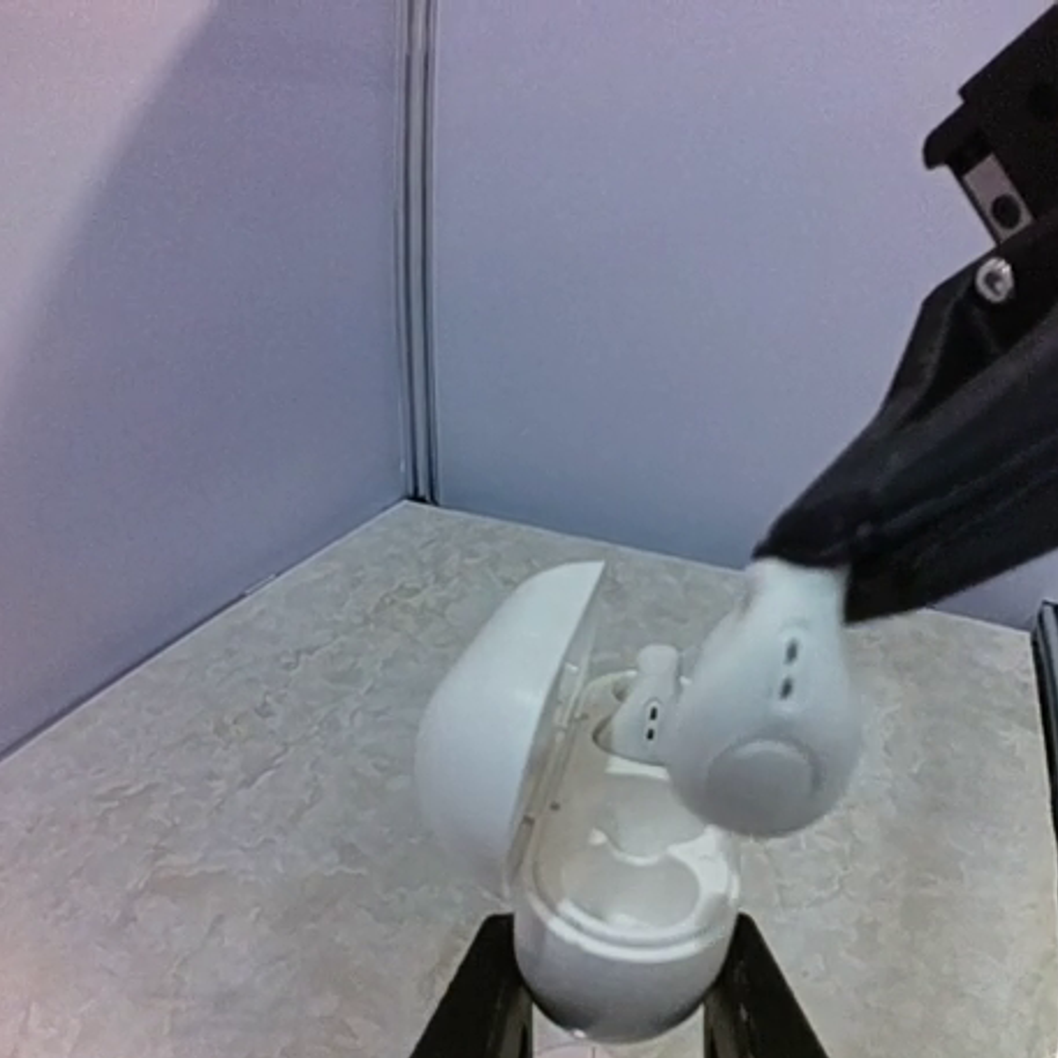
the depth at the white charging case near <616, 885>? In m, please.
0.075 m.
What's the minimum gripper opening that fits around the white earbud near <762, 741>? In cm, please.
1.4 cm.
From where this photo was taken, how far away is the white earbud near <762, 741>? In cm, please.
6.0 cm.
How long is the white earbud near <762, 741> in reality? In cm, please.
2.3 cm.
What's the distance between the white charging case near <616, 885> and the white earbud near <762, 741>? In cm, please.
2.7 cm.
